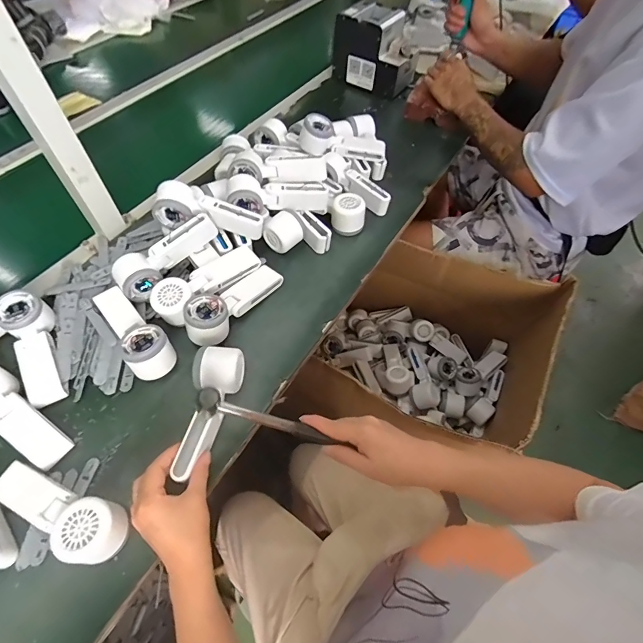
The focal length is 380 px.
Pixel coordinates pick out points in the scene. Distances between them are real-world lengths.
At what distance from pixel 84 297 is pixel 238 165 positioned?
322 millimetres

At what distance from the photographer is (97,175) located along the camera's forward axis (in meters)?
0.580

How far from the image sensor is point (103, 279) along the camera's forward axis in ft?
1.955

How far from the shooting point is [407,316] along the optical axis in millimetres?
1121

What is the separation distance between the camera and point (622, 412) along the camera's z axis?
1309 mm

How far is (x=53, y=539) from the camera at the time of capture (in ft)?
1.234

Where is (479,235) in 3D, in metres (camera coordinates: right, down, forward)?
(0.399, -0.217, 0.960)

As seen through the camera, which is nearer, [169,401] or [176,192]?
[169,401]

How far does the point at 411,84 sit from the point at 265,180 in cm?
60.1

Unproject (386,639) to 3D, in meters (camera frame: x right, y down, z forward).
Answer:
(0.046, 0.227, 0.270)

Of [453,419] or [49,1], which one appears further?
[49,1]

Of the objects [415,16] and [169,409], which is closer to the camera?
[169,409]

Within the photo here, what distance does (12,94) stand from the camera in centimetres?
45.7

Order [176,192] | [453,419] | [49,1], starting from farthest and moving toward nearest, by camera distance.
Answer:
[49,1]
[453,419]
[176,192]

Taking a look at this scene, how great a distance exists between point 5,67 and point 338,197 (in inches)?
18.14

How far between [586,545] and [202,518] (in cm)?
34.0

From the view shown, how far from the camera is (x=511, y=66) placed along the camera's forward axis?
3.202 ft

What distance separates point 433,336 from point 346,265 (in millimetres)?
498

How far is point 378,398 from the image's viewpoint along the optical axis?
606 mm

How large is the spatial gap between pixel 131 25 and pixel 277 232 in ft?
3.510

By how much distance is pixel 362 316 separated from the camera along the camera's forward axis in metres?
1.144

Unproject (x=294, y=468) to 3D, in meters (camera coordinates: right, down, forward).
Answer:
(-0.053, 0.281, 0.728)

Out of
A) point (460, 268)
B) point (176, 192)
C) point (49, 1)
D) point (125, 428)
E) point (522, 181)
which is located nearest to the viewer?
point (125, 428)
